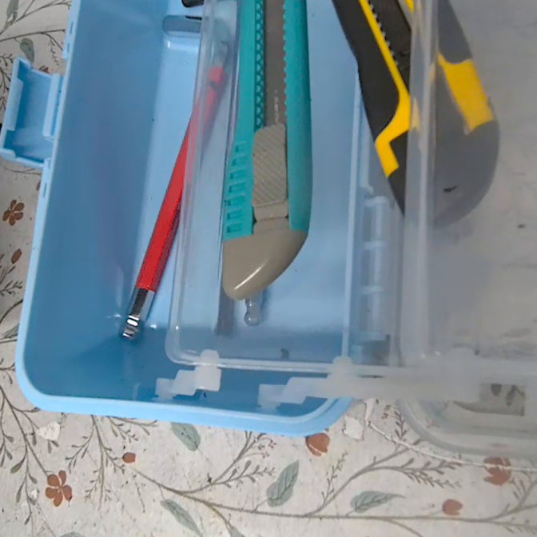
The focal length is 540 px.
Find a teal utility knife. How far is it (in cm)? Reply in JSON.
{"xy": [264, 170], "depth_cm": 19.6}
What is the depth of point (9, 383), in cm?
32.9
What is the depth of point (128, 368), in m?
0.295
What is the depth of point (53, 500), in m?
0.302
